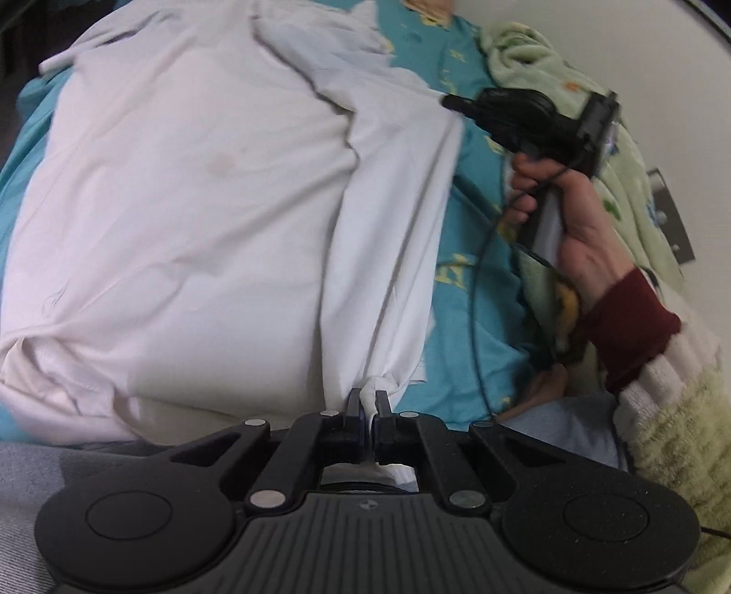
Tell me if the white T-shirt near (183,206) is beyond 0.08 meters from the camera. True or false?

True

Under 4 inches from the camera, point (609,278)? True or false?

False

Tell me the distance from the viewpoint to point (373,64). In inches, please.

Approximately 13.1 inches

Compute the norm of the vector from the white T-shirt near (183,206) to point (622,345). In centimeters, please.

Approximately 36.2 centimeters

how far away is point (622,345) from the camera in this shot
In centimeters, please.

Approximately 24.1 centimeters

